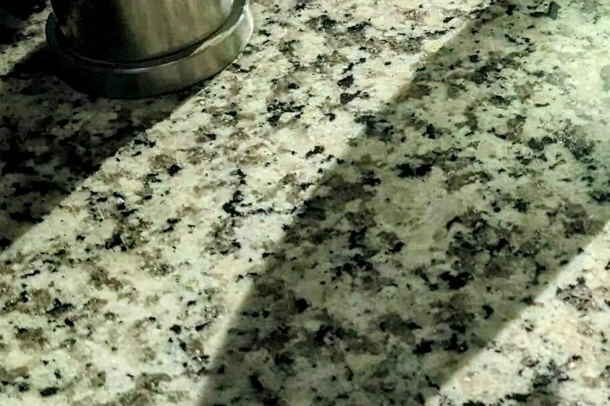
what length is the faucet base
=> 2.3 inches.
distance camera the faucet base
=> 26.4 inches.
